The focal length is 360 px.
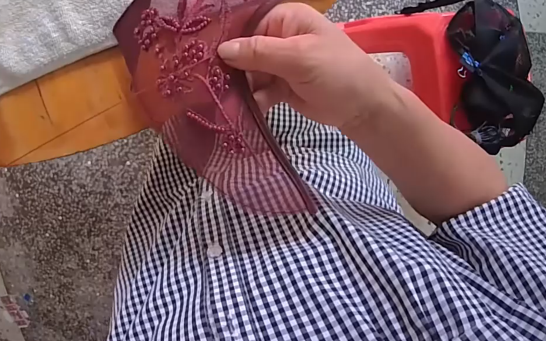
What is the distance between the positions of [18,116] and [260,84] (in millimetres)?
211

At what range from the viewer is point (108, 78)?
25.7 centimetres

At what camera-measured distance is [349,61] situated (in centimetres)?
20.0

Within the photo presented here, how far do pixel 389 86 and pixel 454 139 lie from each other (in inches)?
3.24

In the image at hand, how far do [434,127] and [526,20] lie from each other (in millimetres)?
1321

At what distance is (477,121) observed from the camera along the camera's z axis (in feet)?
1.794

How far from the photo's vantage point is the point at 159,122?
222 millimetres

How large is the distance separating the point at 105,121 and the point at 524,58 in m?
0.640

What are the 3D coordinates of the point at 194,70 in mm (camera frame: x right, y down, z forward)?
(-48, -61, 211)

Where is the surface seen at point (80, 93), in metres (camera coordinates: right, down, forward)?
(-0.155, -0.058, 0.256)

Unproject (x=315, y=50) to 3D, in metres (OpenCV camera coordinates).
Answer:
(0.025, -0.067, 0.195)

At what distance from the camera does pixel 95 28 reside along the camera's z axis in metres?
0.238

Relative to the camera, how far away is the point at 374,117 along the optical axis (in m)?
0.226

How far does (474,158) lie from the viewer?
265mm

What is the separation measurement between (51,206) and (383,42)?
1.028m

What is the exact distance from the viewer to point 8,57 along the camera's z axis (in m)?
0.228

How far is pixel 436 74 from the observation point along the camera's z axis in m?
0.584
